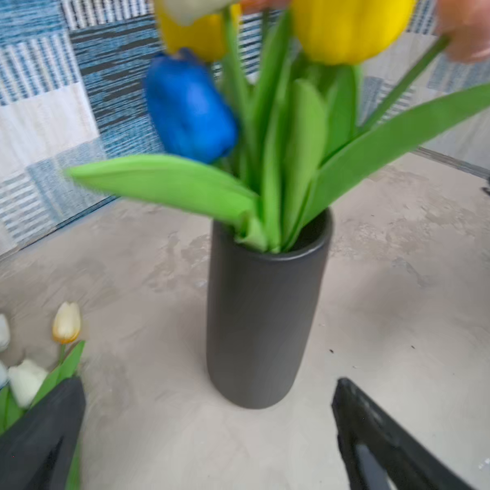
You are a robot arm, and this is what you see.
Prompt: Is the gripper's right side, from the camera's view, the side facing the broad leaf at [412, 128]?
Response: Yes

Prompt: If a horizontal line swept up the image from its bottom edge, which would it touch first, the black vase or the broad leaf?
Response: The black vase

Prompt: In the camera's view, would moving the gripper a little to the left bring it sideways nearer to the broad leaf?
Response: No

